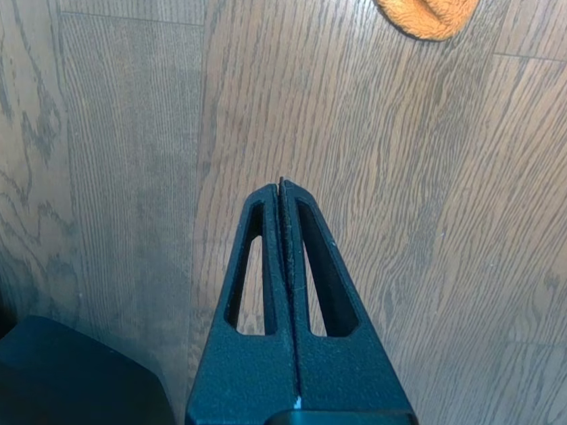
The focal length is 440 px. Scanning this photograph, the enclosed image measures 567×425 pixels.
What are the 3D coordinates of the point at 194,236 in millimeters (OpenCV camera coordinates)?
(-96, 25, 458)

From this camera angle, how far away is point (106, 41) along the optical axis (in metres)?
0.371

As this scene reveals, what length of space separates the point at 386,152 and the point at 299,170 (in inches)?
3.31

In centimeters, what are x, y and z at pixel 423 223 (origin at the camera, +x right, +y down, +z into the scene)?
(14.1, 1.2, 46.1)

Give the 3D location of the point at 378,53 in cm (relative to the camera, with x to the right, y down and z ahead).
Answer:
(8.0, -13.8, 38.5)

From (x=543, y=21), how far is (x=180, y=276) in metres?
0.417

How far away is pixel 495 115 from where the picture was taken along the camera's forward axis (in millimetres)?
417

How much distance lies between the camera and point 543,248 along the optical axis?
49.0 centimetres

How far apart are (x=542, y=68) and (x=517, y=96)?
2.9 centimetres

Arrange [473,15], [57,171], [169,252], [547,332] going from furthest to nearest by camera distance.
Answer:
1. [547,332]
2. [169,252]
3. [57,171]
4. [473,15]

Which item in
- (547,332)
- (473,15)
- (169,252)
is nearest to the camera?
(473,15)

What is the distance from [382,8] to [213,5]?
140mm

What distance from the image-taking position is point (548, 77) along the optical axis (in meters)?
0.406

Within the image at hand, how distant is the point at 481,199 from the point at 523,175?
4.4 centimetres

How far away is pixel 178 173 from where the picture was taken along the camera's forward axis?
42.7 cm

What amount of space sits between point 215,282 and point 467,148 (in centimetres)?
29.2

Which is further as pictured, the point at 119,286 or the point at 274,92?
the point at 119,286

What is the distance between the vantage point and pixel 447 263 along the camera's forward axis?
0.485m

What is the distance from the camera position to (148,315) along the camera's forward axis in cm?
50.3

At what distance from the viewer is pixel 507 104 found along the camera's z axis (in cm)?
41.4

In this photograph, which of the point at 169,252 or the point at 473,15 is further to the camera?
the point at 169,252

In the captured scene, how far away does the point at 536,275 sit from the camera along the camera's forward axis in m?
0.505

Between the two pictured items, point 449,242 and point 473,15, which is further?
point 449,242
